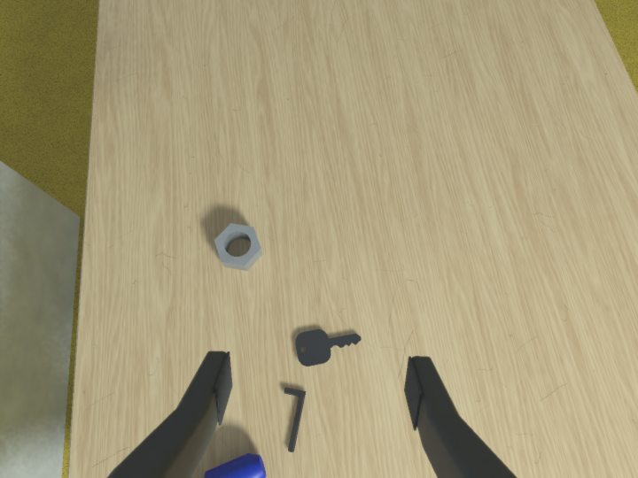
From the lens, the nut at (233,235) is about 0.314 m away.
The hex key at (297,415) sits 0.279 m from the camera.
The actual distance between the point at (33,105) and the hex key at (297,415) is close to 1.254 m.
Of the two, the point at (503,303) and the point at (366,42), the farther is the point at (366,42).
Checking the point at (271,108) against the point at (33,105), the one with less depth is the point at (271,108).
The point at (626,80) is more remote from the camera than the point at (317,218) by 0.061 m.
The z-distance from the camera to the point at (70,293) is 0.929 m.
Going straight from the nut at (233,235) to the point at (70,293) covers 0.815 m.
